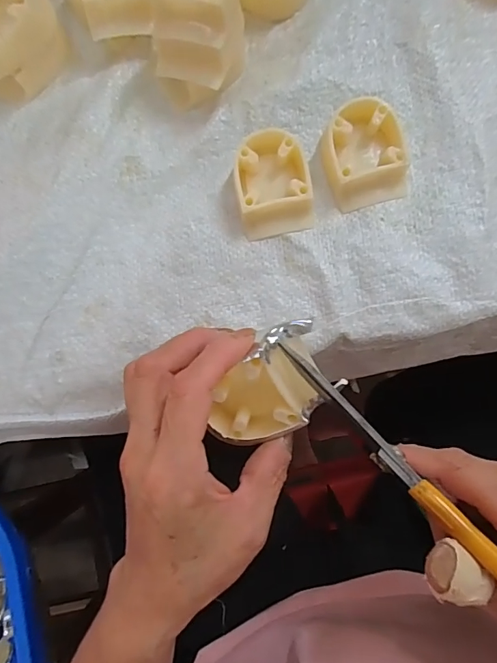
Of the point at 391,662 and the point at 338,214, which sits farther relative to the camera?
the point at 338,214

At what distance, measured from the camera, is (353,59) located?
30.4cm

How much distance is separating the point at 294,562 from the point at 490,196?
1.005ft

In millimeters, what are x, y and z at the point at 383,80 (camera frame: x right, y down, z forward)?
(88, -164, 301)

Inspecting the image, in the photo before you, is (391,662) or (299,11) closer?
(391,662)

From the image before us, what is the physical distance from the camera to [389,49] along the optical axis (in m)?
0.30

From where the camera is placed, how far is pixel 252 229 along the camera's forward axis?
28.6 cm

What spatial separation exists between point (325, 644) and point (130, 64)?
15.17 inches

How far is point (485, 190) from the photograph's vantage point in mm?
283

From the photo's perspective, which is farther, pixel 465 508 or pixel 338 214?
pixel 338 214

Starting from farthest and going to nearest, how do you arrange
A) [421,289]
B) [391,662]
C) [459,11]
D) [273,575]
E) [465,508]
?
[273,575], [459,11], [421,289], [391,662], [465,508]

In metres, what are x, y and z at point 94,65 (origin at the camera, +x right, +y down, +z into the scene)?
(-0.108, -0.186, 0.320)

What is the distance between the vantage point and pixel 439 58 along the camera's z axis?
29.7cm

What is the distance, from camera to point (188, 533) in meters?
0.18

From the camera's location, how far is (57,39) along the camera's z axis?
310 mm

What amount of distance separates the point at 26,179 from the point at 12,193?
13 mm

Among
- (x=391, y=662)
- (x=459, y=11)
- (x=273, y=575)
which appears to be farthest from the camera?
(x=273, y=575)

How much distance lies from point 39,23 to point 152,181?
12.0 cm

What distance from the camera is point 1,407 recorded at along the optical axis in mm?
280

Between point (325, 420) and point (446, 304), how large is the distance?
0.48m

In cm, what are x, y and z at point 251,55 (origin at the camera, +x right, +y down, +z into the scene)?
(0.2, -18.8, 31.4)

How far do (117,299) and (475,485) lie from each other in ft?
0.75

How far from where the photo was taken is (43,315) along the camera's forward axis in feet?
0.93
